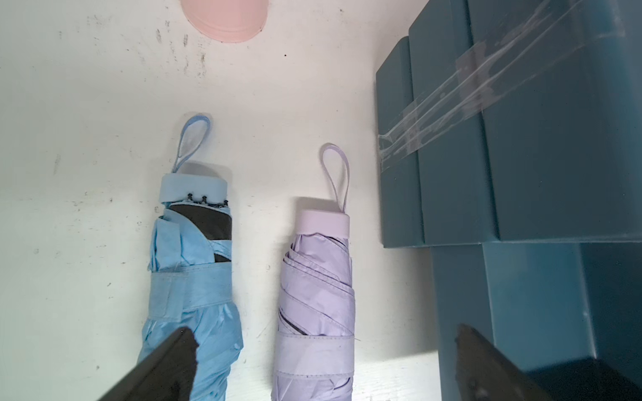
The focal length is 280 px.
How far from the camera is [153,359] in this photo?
0.271ft

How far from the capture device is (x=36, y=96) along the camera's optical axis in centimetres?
25.9

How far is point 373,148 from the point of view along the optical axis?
339mm

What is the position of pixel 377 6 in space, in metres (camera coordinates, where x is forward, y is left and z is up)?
(0.381, -0.080, 0.257)

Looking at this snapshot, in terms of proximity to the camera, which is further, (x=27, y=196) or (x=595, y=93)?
(x=27, y=196)

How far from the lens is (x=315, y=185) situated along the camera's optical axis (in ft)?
1.025

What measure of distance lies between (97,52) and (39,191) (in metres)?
0.134

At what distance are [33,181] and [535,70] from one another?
1.246 feet

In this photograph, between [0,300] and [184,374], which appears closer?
[184,374]

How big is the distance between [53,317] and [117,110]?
6.79 inches

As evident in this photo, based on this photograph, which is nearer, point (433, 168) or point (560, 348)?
point (433, 168)

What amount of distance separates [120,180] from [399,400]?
33.7cm

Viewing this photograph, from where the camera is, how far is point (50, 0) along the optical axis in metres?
0.274

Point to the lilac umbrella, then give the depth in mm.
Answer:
(314,316), 256 mm

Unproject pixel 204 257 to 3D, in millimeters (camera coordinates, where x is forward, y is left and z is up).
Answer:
(235, 93, -42)

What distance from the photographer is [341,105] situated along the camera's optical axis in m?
0.338

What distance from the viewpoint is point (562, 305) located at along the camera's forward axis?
0.908 feet

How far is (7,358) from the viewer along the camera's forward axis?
0.229 metres
